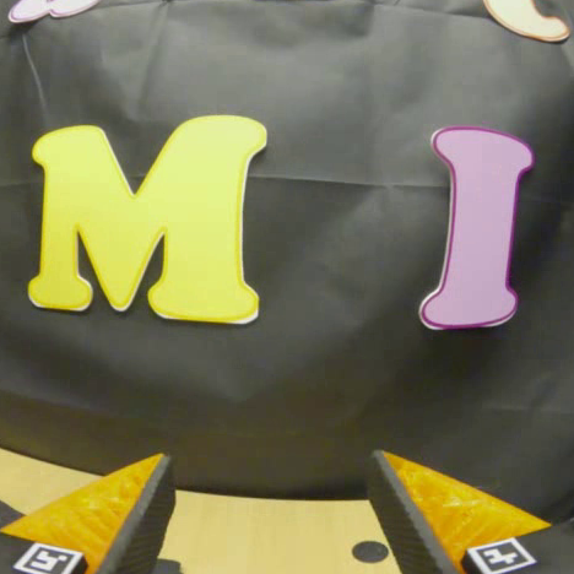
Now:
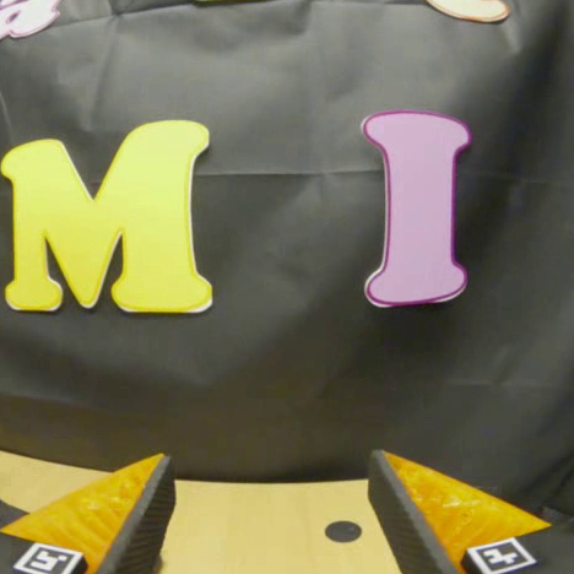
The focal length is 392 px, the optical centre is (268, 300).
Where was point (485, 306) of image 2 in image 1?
[529, 332]
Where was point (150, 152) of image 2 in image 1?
[200, 148]
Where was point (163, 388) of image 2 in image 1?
[196, 400]
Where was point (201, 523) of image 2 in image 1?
[226, 538]
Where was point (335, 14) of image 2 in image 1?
[398, 19]
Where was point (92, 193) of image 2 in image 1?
[134, 187]
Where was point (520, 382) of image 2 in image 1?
[553, 408]
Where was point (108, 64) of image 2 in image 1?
[157, 51]
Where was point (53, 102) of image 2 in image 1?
[94, 87]
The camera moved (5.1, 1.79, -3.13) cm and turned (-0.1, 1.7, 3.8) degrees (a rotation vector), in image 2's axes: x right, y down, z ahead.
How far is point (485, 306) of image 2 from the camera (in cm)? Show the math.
In image 1: (529, 332)
Lens distortion: too large to triangulate
Depth ≈ 55.3 cm
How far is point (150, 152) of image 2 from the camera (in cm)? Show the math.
In image 1: (200, 148)
Lens distortion: too large to triangulate
Depth ≈ 51.0 cm
